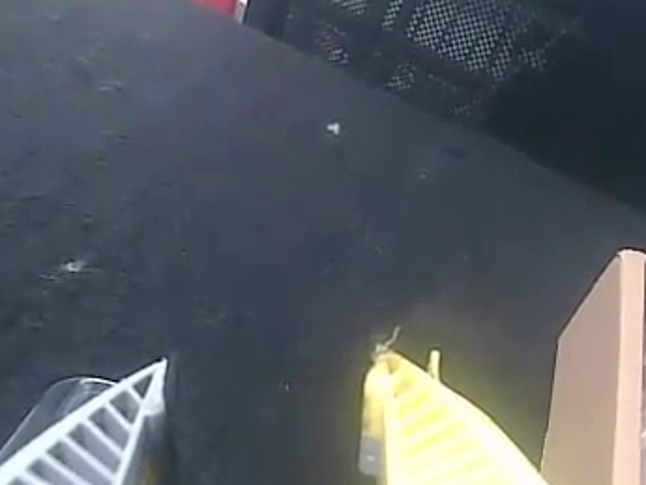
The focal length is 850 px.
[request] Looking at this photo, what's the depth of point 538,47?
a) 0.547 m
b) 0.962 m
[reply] a) 0.547 m
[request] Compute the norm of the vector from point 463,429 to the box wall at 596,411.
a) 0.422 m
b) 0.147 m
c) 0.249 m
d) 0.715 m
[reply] b) 0.147 m
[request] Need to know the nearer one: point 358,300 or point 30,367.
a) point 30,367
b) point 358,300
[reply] a) point 30,367
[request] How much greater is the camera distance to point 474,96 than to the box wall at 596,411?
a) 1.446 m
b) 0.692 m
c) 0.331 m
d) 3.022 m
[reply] c) 0.331 m
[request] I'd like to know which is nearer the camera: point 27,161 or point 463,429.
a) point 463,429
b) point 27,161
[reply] a) point 463,429
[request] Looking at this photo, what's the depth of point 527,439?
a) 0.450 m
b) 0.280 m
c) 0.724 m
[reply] b) 0.280 m
